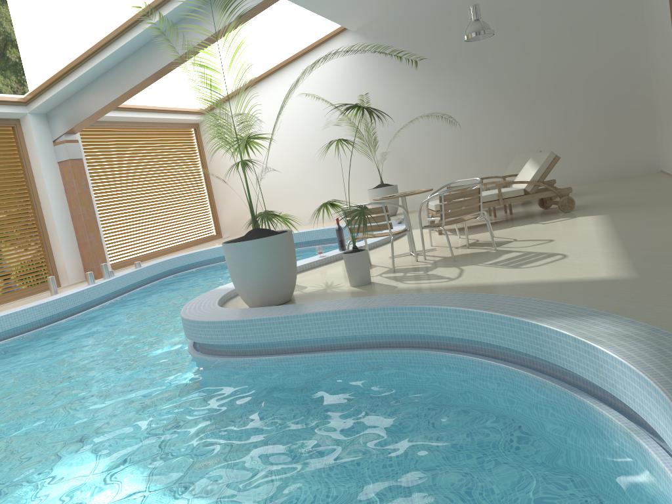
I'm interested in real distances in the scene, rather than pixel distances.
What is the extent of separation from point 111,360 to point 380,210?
2.98 meters

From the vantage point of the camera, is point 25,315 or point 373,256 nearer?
point 373,256

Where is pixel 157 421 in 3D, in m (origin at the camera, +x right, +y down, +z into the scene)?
(-1.14, 1.08, 3.70)

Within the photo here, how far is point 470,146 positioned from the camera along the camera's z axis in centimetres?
1259

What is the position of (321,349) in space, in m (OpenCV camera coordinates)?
(-0.12, 0.77, 4.57)

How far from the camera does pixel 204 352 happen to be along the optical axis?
17.0ft

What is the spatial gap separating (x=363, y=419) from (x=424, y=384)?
518mm

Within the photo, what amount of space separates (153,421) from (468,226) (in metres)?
5.87

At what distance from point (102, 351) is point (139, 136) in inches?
328

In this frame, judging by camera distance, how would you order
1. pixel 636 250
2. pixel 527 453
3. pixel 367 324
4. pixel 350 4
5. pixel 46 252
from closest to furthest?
pixel 527 453
pixel 367 324
pixel 636 250
pixel 46 252
pixel 350 4

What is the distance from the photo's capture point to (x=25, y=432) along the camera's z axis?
3936 millimetres

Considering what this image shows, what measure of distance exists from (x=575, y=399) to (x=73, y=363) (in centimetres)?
463

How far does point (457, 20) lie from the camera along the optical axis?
40.0ft

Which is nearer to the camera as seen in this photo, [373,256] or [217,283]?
[373,256]

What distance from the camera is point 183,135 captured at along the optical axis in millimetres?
14779

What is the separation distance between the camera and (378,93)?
516 inches

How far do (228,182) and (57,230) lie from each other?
17.6 ft

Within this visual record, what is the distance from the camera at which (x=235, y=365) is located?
459 cm

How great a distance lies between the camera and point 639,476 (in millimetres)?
2205

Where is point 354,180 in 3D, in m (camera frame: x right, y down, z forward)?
(0.42, -1.68, 13.70)

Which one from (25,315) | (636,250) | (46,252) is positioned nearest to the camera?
(636,250)

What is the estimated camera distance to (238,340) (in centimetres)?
471

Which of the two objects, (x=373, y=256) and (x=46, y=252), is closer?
(x=373, y=256)
